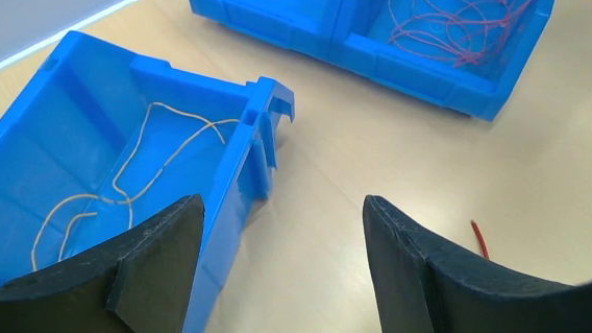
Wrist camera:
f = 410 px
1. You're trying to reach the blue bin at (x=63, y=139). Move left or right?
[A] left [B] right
A
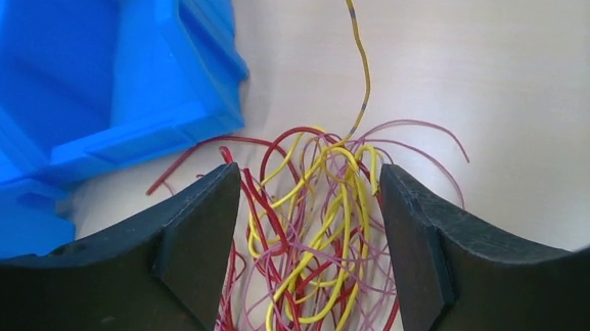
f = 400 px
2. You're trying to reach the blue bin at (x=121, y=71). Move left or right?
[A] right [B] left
B
